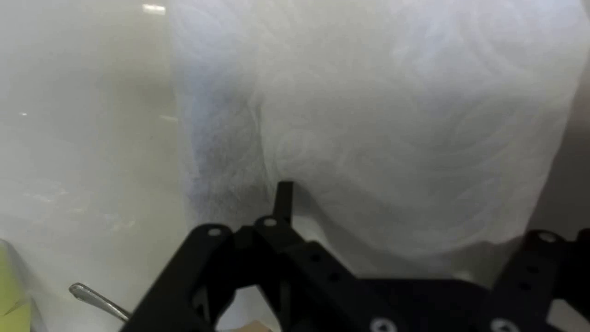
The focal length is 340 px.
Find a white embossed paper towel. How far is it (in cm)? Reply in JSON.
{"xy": [391, 115], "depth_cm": 13.8}
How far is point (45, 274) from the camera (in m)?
0.282
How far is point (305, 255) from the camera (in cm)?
9.6
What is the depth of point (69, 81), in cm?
17.8
